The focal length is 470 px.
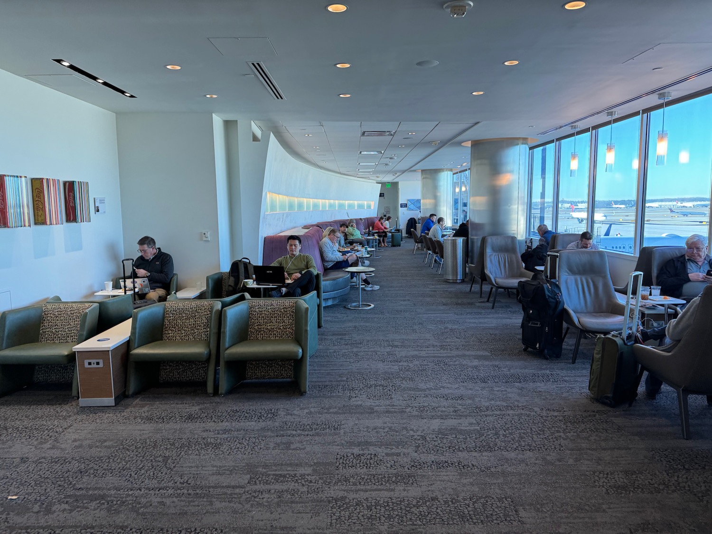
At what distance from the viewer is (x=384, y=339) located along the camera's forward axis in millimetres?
6066

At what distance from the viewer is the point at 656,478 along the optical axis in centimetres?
292

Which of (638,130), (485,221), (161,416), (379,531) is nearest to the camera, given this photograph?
(379,531)

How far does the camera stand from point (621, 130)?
8555 mm

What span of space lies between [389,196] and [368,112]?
24.8m

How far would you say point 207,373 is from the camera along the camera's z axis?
434 centimetres

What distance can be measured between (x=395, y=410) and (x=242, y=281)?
9.79ft

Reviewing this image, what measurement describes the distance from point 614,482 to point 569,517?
532 mm

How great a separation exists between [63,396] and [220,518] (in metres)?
2.62

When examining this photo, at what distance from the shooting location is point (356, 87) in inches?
217

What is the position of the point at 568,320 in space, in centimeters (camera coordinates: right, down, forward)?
(234, 59, 521)

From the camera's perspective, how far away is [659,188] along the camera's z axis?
24.6ft

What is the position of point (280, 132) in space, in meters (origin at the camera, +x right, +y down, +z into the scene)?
(-1.54, -2.74, 9.66)

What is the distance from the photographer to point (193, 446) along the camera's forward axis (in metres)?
3.37

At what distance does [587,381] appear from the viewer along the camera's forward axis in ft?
15.1

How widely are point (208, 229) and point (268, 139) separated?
188 cm

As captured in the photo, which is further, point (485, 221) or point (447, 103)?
point (485, 221)

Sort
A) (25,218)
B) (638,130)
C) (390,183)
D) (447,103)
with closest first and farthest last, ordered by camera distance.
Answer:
(25,218), (447,103), (638,130), (390,183)

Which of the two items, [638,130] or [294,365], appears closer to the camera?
[294,365]

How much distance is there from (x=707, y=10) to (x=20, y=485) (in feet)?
18.6

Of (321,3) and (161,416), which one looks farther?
(161,416)

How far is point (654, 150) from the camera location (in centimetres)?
768

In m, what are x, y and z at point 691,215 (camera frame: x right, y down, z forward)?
(4.83, -0.74, 6.80)
